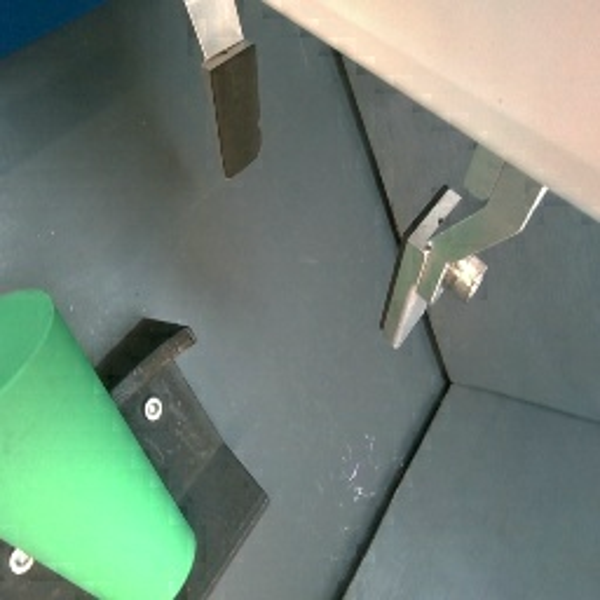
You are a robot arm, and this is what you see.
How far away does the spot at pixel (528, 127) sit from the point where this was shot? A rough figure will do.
about 7 centimetres
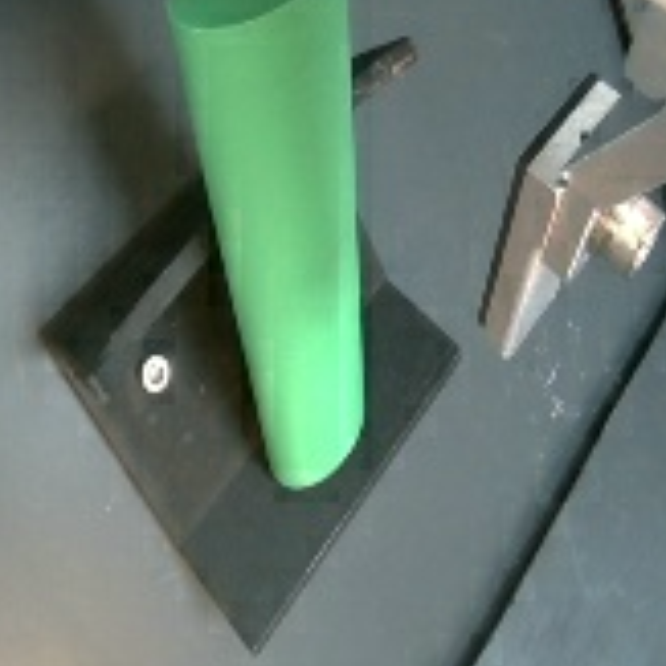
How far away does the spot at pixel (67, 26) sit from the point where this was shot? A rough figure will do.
about 21 centimetres
